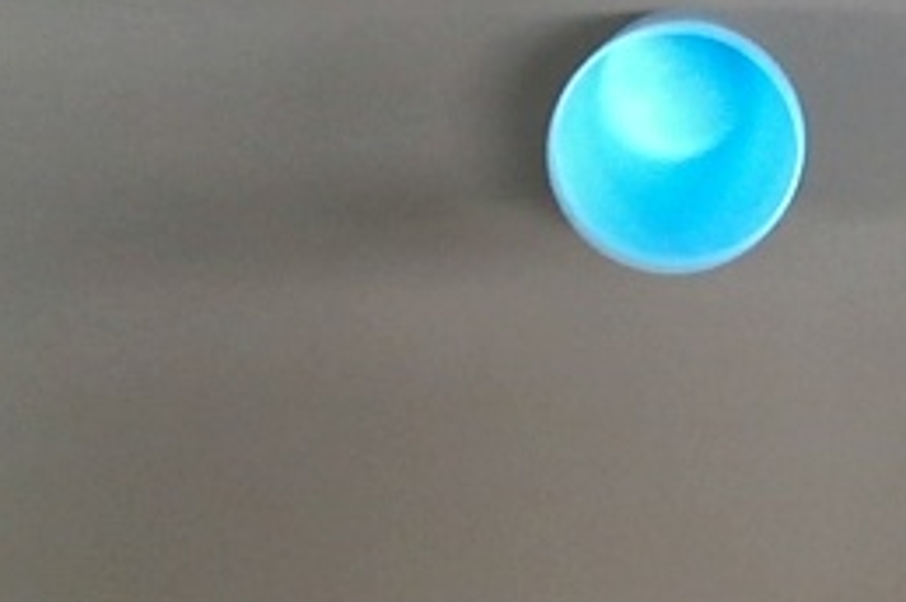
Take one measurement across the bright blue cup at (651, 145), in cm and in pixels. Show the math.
True span ≈ 8.2 cm
Edges: (550, 145), (802, 145)
Span in the image = 802 - 550 = 252 px
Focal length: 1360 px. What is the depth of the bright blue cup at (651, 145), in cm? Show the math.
Depth = focal length * true span / span in the image = 1360 * 8.2 / 252 = 44.3 cm
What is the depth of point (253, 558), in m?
0.541
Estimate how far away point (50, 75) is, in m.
0.487
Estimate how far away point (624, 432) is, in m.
0.521
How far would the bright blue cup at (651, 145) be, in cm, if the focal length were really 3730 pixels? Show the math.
Depth = focal length * true span / span in the image = 3730 * 8.2 / 252 = 121.4 cm
